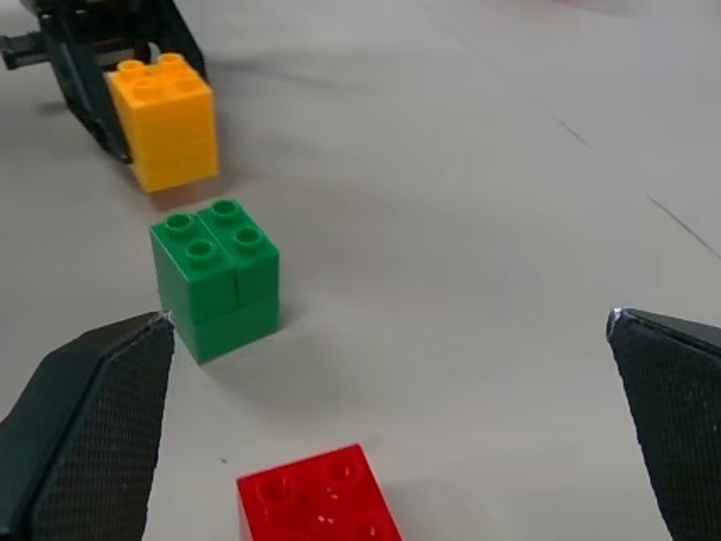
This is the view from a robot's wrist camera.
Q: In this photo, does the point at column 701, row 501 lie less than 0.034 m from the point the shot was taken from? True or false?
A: false
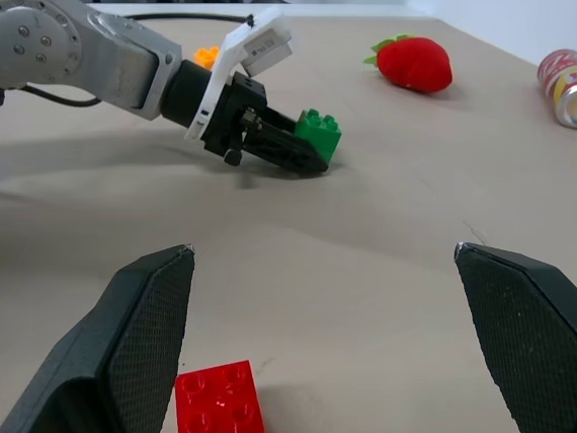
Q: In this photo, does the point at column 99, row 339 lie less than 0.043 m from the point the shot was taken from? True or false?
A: false
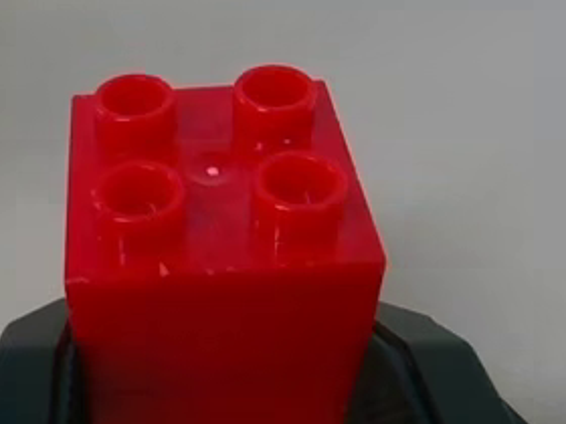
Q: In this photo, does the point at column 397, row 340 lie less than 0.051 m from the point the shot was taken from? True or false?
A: false
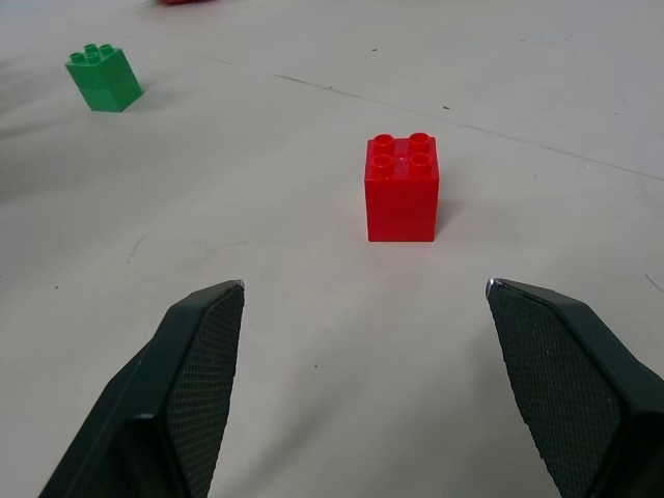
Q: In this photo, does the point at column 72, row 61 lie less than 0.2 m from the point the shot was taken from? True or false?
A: false
